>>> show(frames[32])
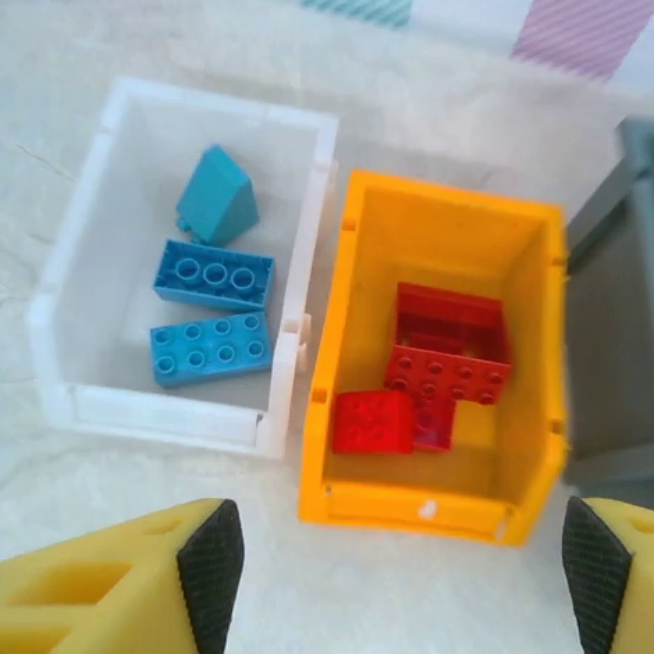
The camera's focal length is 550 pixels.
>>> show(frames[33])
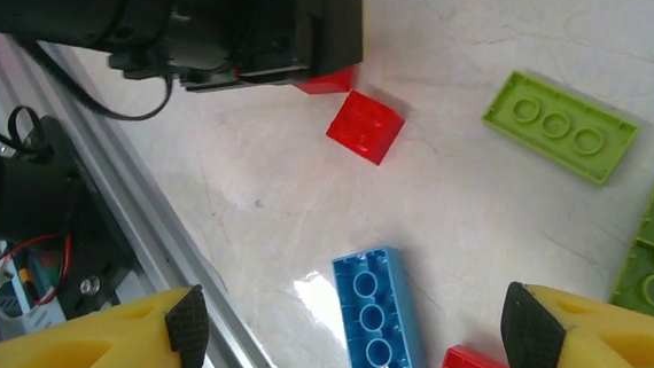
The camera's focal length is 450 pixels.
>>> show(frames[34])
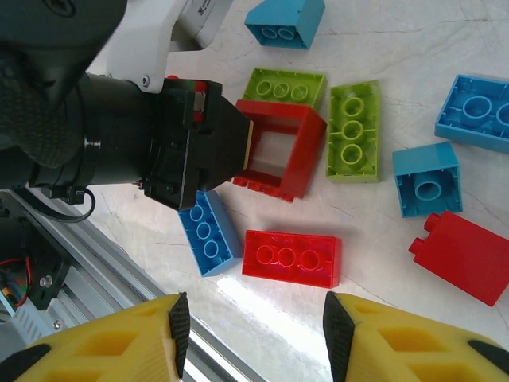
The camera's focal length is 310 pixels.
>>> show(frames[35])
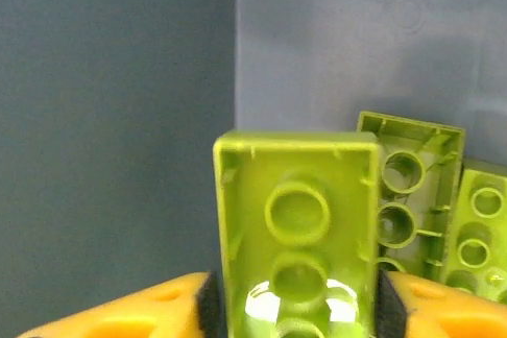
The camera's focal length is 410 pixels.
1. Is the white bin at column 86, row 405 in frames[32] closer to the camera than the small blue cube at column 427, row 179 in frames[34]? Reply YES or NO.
NO
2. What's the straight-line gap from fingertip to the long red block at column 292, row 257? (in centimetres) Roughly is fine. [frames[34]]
12 cm
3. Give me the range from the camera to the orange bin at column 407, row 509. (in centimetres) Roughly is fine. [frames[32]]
27 cm
